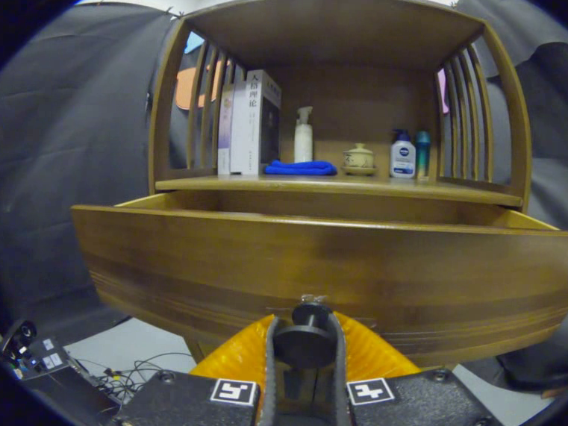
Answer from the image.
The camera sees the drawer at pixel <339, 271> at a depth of fourteen centimetres.
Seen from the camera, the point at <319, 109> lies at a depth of fifty-seven centimetres.
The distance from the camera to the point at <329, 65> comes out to fifty-three centimetres.
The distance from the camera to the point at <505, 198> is twenty-one centimetres.
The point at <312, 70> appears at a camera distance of fifty-five centimetres.
